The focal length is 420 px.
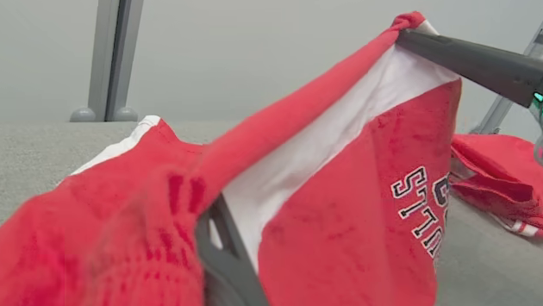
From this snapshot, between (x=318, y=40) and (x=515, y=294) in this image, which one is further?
(x=318, y=40)

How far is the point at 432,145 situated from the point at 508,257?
15.8 cm

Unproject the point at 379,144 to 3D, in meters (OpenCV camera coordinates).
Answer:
(0.061, -0.005, 0.259)

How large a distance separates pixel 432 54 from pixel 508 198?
190mm

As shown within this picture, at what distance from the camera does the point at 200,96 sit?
0.752 meters

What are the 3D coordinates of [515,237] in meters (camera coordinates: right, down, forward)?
(0.214, 0.076, 0.409)

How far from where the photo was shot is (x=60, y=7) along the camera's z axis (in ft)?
1.780

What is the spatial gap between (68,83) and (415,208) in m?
0.533

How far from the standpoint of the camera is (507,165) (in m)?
0.502

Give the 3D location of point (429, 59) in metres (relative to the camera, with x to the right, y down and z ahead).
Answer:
(0.095, -0.057, 0.279)

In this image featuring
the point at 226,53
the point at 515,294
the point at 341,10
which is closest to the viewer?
the point at 515,294

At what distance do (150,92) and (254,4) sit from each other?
0.226 metres

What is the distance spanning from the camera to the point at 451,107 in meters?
0.289

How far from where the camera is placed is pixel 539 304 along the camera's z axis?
0.328 meters

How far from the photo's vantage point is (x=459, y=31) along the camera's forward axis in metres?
1.033

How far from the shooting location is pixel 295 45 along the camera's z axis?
0.805 m

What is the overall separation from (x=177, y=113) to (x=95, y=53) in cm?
18.2

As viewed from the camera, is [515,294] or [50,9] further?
[50,9]

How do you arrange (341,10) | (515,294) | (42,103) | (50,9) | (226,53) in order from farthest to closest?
1. (341,10)
2. (226,53)
3. (42,103)
4. (50,9)
5. (515,294)

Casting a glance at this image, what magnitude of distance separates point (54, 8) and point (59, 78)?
0.103m

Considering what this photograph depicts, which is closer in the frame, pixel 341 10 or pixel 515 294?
pixel 515 294

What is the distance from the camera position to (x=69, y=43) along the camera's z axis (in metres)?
0.573

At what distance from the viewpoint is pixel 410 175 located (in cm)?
27.0
